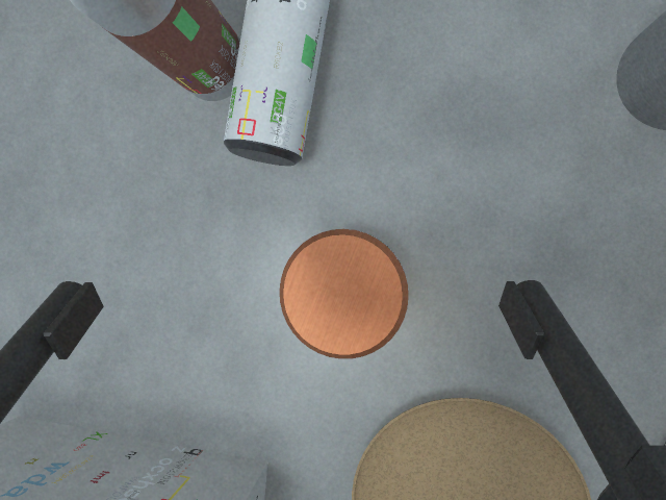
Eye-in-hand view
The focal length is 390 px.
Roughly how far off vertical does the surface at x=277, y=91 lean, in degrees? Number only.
64

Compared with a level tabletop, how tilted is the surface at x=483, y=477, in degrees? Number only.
0

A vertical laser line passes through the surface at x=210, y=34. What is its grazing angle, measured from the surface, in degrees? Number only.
0

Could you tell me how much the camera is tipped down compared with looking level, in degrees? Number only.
81

